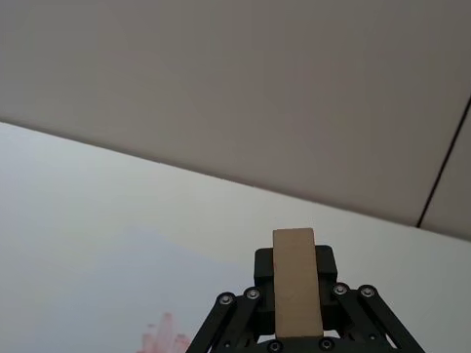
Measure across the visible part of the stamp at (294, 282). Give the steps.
Physical size ≈ 1.7 cm
Endpoints: (274, 284), (318, 281)
Size in pixels = sqrt((318 - 274)^2 + (284 - 281)^2) = 44 px
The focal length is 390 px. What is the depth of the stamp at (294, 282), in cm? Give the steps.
Depth = focal length * physical size / size in pixels = 390 * 1.7 / 44 = 15.1 cm
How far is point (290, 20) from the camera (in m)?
0.364
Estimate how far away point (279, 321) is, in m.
0.141
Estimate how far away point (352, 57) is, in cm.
36.6
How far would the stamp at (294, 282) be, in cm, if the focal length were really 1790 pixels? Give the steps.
Depth = focal length * physical size / size in pixels = 1790 * 1.7 / 44 = 69.2 cm
